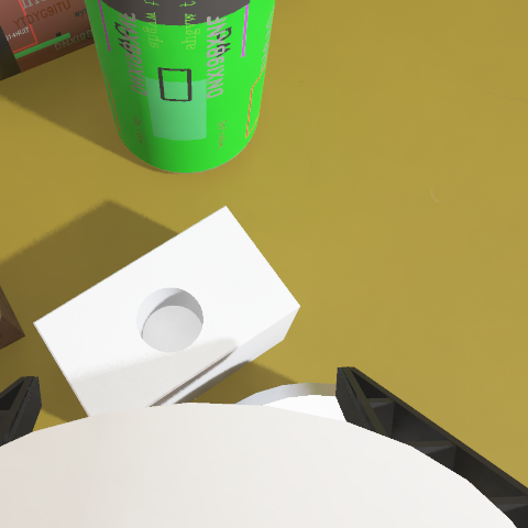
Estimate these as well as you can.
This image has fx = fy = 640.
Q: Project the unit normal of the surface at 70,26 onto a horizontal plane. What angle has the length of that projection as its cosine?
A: Approximately 9 deg
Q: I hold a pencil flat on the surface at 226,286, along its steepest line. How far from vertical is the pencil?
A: Approximately 90 deg
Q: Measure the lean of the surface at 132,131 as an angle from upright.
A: Approximately 0 deg
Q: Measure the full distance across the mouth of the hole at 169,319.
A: Approximately 1.8 cm
